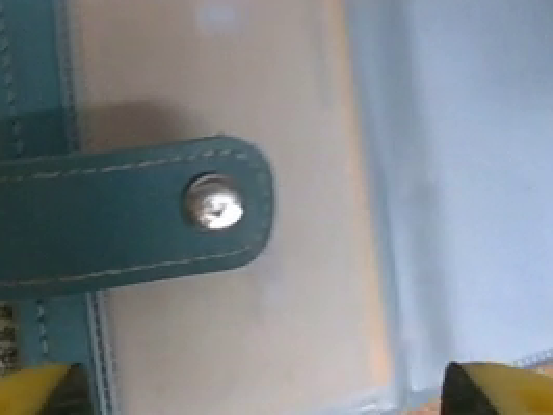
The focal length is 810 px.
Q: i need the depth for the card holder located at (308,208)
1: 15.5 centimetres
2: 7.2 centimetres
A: 1
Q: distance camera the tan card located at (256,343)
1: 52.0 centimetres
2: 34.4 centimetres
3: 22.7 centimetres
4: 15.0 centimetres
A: 4
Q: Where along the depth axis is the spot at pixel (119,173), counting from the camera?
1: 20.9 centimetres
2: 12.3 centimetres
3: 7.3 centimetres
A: 2
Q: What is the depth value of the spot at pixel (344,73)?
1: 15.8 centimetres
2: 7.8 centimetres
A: 1
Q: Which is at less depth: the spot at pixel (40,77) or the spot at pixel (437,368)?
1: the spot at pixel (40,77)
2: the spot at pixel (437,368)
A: 1
